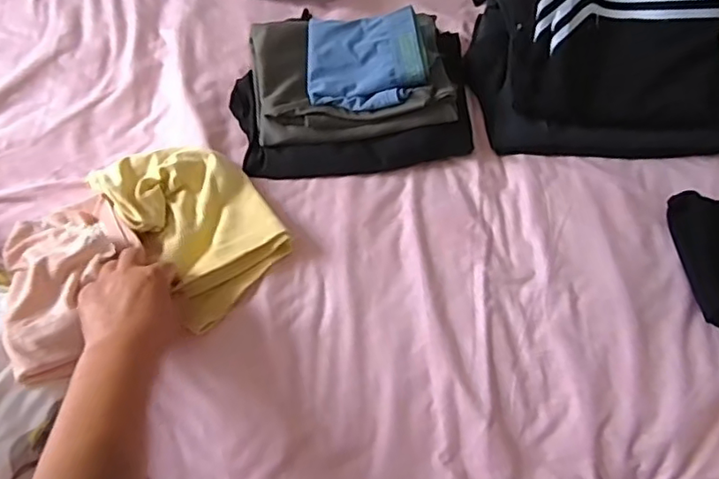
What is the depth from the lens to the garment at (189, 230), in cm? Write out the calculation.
Edge pixels: (121, 158), (228, 313)
Physical size across the view ≈ 20.1 cm
Size in the image = sqrt((228 - 121)^2 + (313 - 158)^2) = 188 px
Focal length ≈ 580 px
Depth = focal length * physical size / size in the image = 580 * 20.1 / 188 = 62.0 cm
